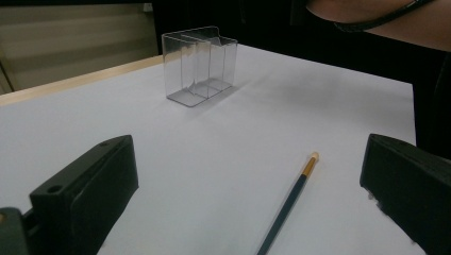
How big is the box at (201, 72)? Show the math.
True size ~ 13.2 cm
Endpoints: (198, 27), (203, 101)
Apparent size = sqrt((203 - 198)**2 + (101 - 27)**2) = 74 px
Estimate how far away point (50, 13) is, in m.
1.229
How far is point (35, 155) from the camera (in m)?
0.249
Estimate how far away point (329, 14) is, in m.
0.360
